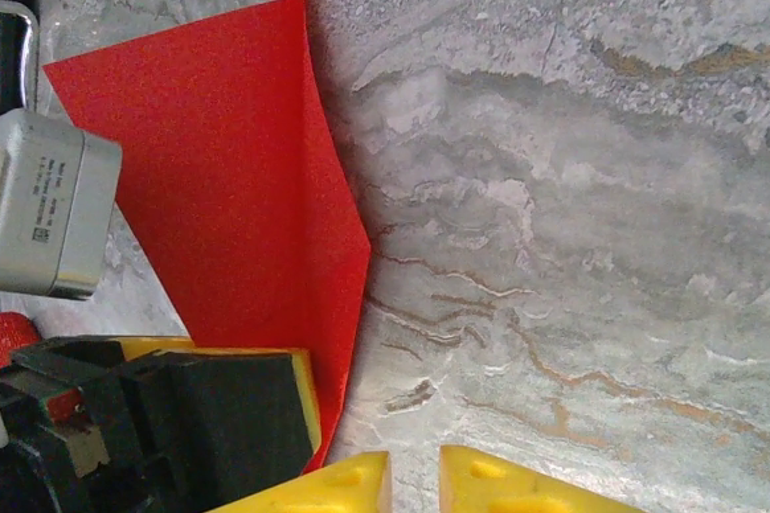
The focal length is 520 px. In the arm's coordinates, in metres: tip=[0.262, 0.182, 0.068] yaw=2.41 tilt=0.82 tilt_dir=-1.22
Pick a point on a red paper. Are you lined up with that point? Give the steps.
Red paper: pixel (237, 198)
Going straight down, the gripper lands at: (560, 399)
Offset right in the image ≈ -0.105 m
Offset up in the image ≈ 0.056 m
Image right, in the arm's axes = (cos(yaw), sin(yaw)) = (cos(2.41), sin(2.41)) = (-0.744, 0.668)
Image up, in the arm's axes = (-sin(yaw), cos(yaw)) = (-0.668, -0.744)
Move = offset right · image right + offset up · image up = -0.105 · (-0.744, 0.668) + 0.056 · (-0.668, -0.744) = (0.041, -0.112) m
Target = tip + move = (0.262, 0.182) + (0.041, -0.112) = (0.303, 0.070) m
Distance to move = √(0.041² + (-0.112)²) = 0.119 m
Lined up (within 0.02 m)? 0.119 ≥ 0.02, so no
